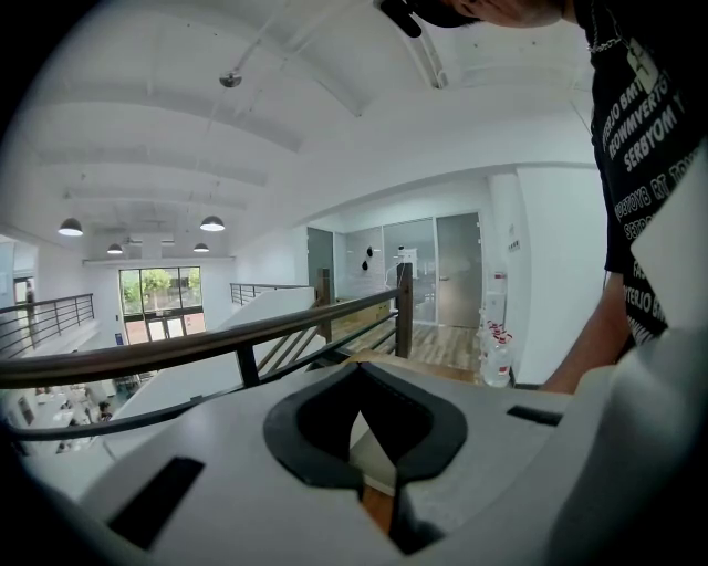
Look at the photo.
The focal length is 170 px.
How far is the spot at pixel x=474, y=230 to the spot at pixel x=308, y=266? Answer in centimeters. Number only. 381.4
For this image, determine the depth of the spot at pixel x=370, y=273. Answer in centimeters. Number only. 458.3
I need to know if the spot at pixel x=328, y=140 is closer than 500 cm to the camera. yes
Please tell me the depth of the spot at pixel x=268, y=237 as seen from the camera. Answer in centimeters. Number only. 424.2
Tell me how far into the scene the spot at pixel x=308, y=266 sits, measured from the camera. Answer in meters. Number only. 3.945
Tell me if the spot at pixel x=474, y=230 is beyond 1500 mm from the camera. yes
